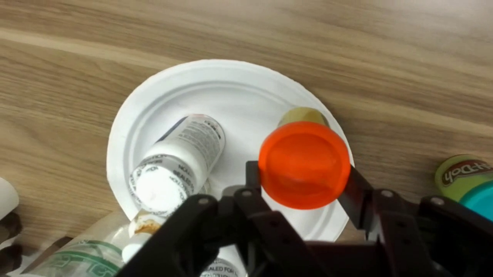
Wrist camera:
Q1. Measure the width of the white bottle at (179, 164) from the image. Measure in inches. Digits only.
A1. 1.7

